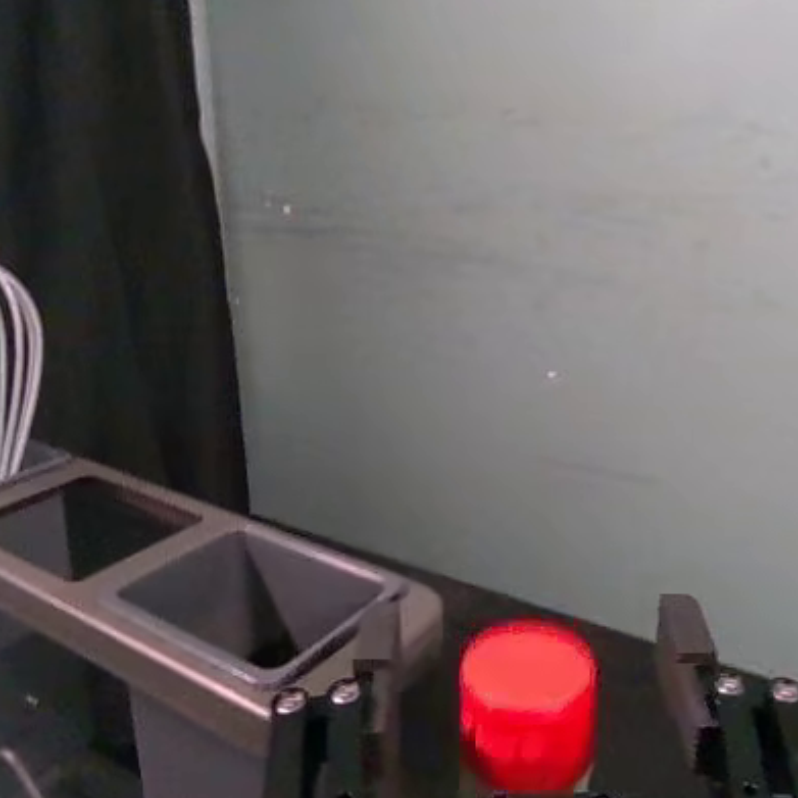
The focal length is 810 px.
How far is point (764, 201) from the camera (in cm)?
64.3
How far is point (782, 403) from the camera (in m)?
0.675
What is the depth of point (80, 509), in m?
0.282
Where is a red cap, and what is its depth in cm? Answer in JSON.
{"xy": [527, 674], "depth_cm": 16.7}
